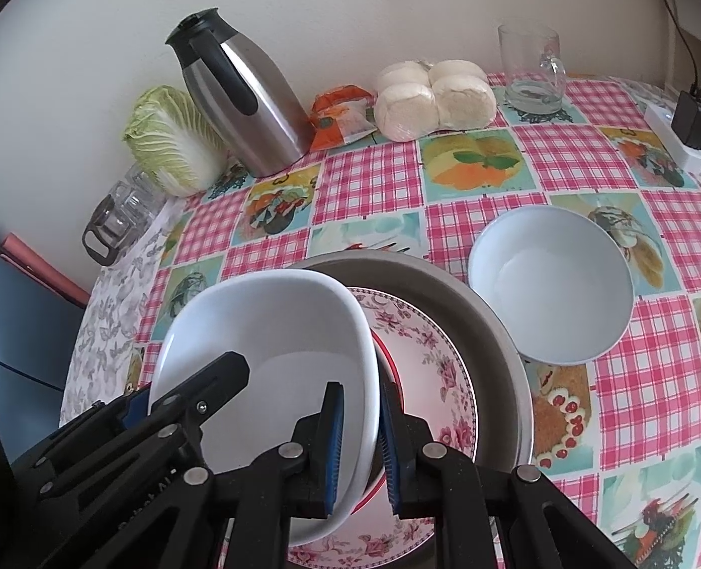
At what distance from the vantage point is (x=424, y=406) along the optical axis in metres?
0.167

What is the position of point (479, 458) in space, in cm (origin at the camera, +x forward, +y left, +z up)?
(12.4, -6.3, -8.4)

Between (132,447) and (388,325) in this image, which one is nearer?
(132,447)

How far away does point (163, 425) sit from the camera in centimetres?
8.4

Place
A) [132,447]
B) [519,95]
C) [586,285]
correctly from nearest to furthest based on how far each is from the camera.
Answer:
[132,447], [586,285], [519,95]

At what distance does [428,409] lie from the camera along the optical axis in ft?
0.540

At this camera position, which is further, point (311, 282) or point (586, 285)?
point (586, 285)

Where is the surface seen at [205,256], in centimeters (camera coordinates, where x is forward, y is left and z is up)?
(38.8, 19.6, 4.1)

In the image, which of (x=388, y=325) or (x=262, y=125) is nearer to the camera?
(x=388, y=325)

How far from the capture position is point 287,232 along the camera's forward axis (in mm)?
346

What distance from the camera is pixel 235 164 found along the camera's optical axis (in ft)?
1.650

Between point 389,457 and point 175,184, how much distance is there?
52.3cm

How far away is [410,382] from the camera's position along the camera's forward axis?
0.583 ft

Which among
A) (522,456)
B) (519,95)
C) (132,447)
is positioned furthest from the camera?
(519,95)

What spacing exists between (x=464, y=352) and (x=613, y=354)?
131 mm

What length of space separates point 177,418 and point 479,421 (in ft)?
0.447

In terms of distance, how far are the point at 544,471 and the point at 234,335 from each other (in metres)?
0.210

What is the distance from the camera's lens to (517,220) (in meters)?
0.189

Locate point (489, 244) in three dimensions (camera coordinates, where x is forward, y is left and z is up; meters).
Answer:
(0.191, -0.092, 0.028)

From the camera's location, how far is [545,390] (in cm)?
17.3

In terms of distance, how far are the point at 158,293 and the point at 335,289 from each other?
404 mm

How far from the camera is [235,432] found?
0.139 metres

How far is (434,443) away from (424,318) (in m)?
0.098
